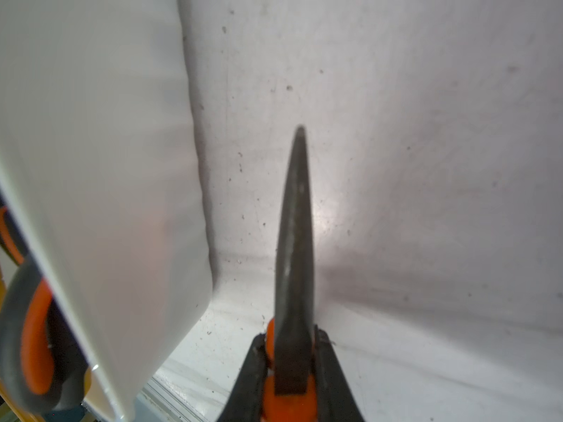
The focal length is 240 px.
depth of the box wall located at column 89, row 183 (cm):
6.5
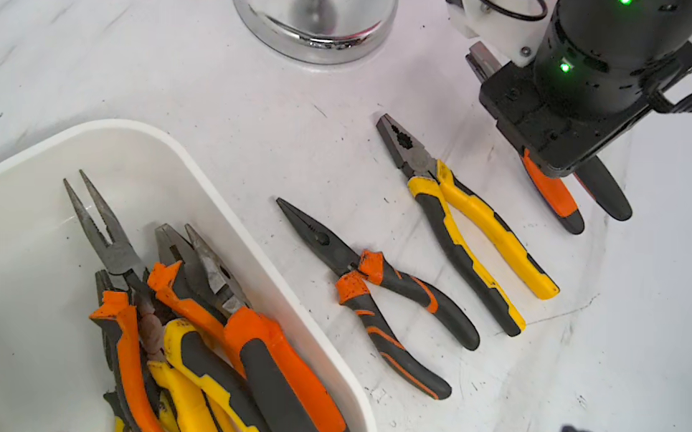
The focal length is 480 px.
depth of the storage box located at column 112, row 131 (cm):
26.2
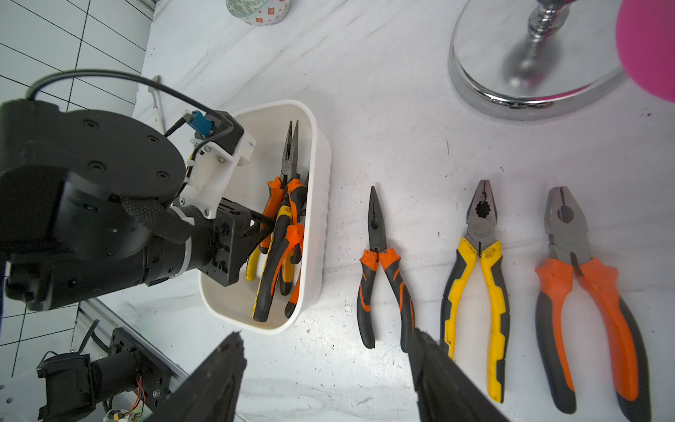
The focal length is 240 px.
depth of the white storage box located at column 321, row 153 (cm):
26.3
